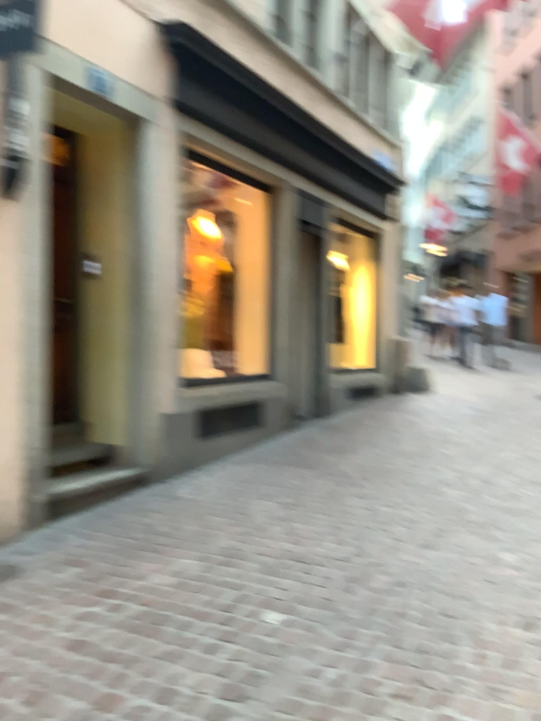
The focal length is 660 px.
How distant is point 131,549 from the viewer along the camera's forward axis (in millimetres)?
3522

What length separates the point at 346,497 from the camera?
434 cm

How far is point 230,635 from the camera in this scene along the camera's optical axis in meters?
2.58

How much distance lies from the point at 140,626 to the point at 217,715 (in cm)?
69

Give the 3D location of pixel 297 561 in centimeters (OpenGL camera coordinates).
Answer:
(13, -100, -329)

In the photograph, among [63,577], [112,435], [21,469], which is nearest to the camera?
[63,577]

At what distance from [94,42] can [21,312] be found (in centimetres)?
200

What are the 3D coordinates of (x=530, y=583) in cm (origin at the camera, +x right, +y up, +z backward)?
(116, -99, -294)

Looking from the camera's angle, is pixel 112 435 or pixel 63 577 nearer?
pixel 63 577

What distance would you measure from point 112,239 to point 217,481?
1952mm

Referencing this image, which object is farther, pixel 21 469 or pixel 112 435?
pixel 112 435

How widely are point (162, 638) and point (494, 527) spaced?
78.2 inches

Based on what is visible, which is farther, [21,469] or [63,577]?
[21,469]

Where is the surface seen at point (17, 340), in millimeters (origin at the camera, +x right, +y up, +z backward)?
(-1509, 120, -3952)

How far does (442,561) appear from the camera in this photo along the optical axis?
3.21 metres

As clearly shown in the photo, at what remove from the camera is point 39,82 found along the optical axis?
4.13 metres

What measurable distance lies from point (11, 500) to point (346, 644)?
2.33 metres

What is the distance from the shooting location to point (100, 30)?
460 cm

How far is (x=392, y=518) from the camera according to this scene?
388 cm

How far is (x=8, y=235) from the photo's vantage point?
385 centimetres

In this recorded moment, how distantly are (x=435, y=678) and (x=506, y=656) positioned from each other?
305 mm

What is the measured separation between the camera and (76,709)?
215cm

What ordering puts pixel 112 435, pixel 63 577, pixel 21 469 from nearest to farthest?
pixel 63 577, pixel 21 469, pixel 112 435
